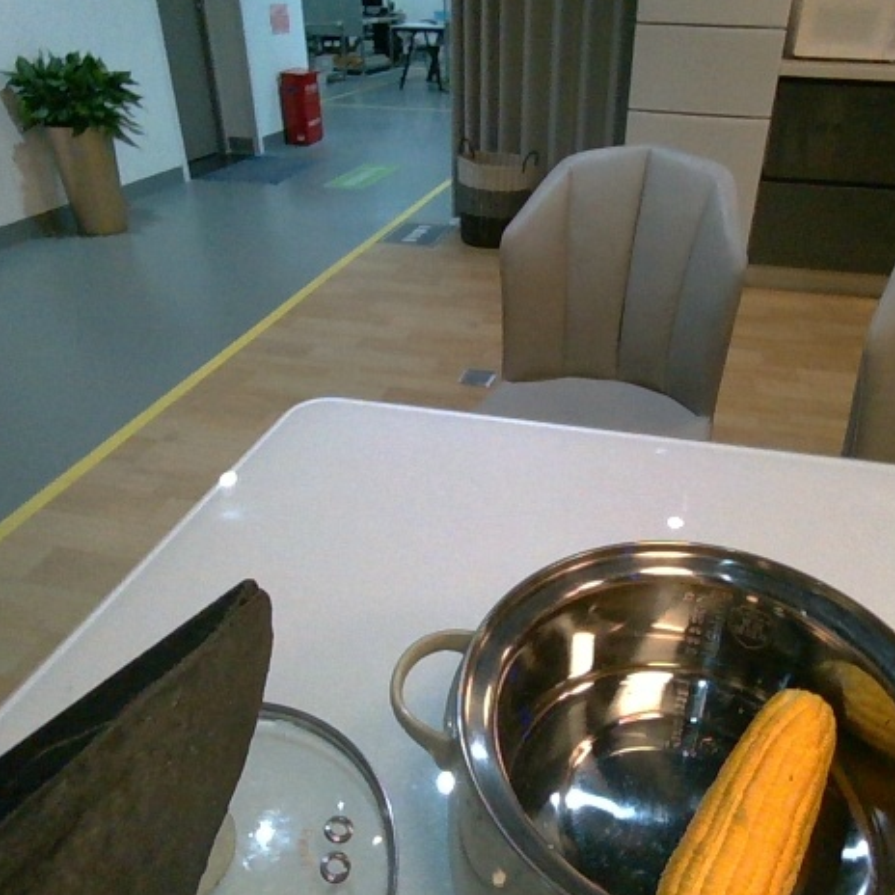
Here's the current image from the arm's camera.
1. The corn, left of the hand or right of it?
right
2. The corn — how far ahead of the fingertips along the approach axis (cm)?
13.7
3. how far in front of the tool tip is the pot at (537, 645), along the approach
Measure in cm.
23.3
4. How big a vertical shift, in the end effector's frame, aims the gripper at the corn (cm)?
22.9 down
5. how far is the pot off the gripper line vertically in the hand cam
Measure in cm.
23.0 down
